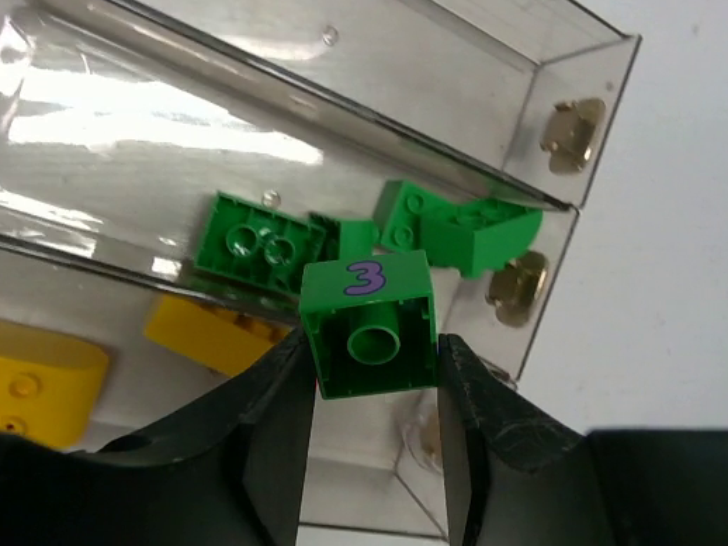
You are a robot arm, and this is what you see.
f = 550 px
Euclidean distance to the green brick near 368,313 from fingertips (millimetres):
17
